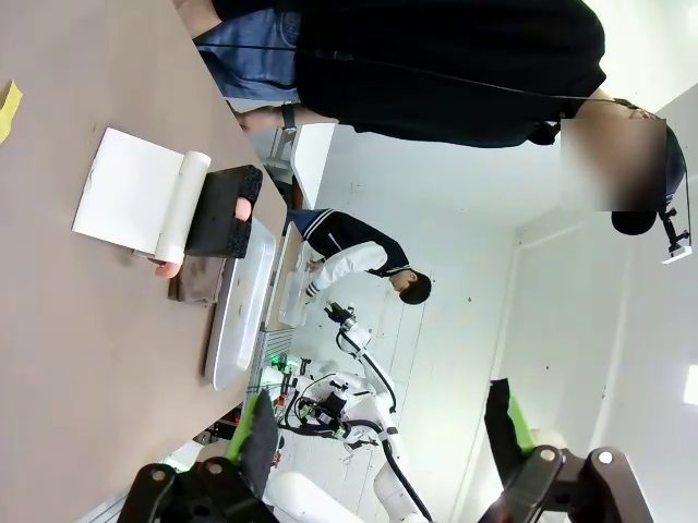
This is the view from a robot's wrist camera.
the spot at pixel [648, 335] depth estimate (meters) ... 1.77
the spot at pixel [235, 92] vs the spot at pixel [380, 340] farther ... spot at pixel [380, 340]
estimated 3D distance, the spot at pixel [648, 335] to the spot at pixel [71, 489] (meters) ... 2.47
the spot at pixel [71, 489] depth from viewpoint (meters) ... 0.31
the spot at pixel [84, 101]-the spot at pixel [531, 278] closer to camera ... spot at pixel [84, 101]
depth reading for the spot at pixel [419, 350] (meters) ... 3.68
